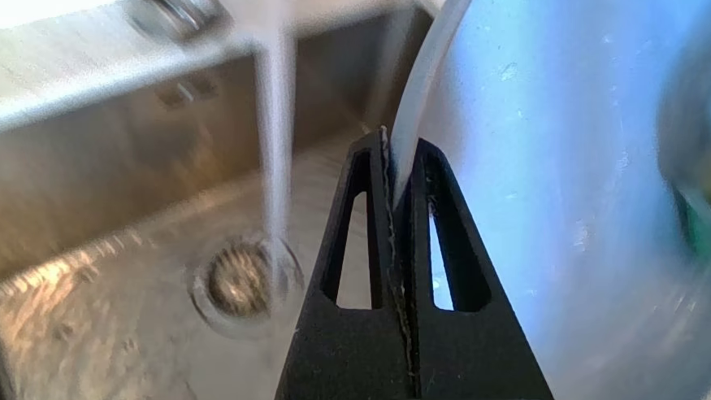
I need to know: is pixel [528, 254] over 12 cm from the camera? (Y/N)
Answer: Y
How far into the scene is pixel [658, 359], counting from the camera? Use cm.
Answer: 20.7 cm
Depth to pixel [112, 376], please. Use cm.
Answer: 49.2 cm
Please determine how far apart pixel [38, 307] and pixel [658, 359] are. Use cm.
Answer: 52.6 cm
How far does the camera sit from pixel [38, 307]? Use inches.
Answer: 20.0 in
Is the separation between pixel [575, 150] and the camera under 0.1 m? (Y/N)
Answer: N
